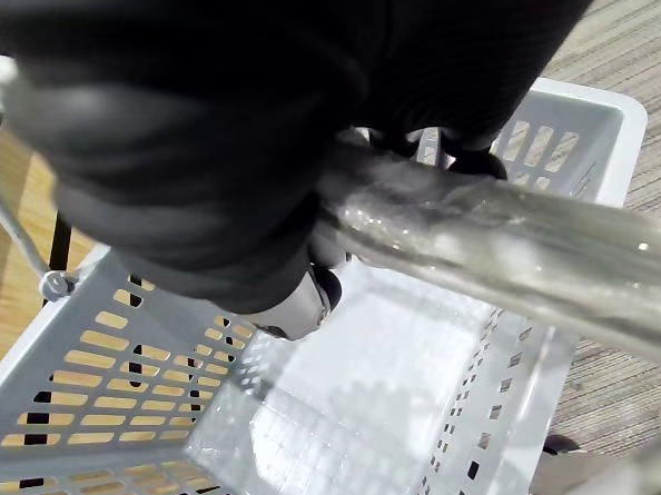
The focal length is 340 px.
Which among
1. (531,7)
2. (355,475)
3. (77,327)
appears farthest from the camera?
(355,475)

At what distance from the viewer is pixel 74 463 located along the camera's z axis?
231mm

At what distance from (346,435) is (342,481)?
0.126 ft

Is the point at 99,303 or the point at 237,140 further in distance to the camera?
the point at 99,303

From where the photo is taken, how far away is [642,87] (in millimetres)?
723

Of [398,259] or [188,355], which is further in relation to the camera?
[188,355]

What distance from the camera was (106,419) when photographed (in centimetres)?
25.9

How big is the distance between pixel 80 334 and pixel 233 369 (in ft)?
0.57

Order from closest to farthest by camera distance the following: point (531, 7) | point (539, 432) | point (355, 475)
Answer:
point (531, 7) → point (539, 432) → point (355, 475)

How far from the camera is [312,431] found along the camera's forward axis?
1.052 feet

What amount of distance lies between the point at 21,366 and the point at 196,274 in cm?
21.4

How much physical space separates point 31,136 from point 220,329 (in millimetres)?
306

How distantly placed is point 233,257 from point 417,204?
0.04 m

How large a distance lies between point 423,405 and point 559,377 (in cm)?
20.5

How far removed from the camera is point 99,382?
0.791 feet

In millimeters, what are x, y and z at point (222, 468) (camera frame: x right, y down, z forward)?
(-109, 222, 324)

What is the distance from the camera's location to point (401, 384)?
0.32 meters

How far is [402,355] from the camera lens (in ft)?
1.08

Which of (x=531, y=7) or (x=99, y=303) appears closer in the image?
(x=531, y=7)

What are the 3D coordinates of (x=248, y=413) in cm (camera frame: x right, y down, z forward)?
(-8.5, 17.2, 33.9)

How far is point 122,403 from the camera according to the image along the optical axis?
27.0 cm

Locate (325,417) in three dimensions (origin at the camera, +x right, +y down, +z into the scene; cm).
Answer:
(-0.5, 16.8, 32.3)

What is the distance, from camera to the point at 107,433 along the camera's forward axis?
0.26m
